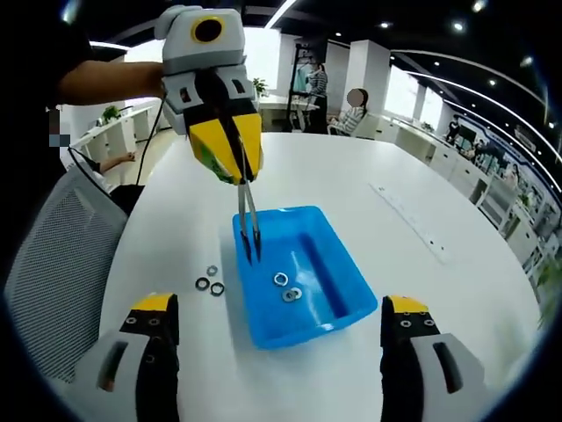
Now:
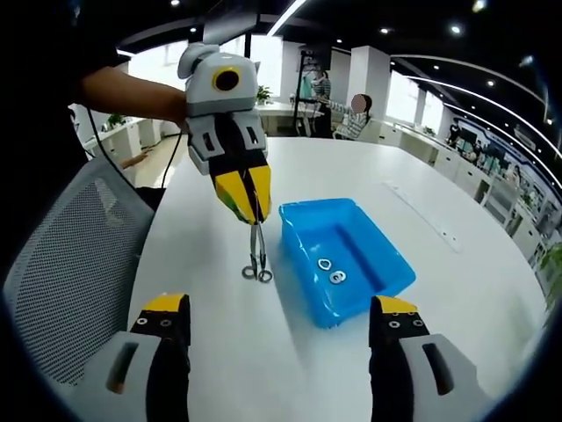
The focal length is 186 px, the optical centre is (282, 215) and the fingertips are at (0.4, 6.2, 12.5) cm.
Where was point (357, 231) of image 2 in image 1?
[322, 243]
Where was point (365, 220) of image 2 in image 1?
[330, 232]
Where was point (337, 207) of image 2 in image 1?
[302, 216]
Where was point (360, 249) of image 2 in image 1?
[324, 263]
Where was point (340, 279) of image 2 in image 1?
[294, 297]
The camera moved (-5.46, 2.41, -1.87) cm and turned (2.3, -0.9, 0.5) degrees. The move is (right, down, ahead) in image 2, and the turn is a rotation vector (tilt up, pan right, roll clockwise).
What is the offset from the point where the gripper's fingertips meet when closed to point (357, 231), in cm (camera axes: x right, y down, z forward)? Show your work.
Match in image 1: (322, 243)
Lens distortion: too large to triangulate
Depth by eye ≈ 26.7 cm
Right of the camera ≈ 11.5 cm
Down from the camera ≈ 2.5 cm
From the fingertips = (right, down, depth) - fingertips = (11.5, 2.5, 26.7) - (0.4, 6.2, 12.5) = (11.1, -3.7, 14.2) cm
If I closed now, would that point be between the fingertips? no
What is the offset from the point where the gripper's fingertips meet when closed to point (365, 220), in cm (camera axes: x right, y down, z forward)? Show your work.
Match in image 1: (330, 232)
Lens distortion: too large to triangulate
Depth by eye ≈ 25.0 cm
Right of the camera ≈ 12.1 cm
Down from the camera ≈ 0.7 cm
From the fingertips = (right, down, depth) - fingertips = (12.1, 0.7, 25.0) - (0.4, 6.2, 12.5) = (11.7, -5.5, 12.5) cm
If I closed now, would that point be between the fingertips? no
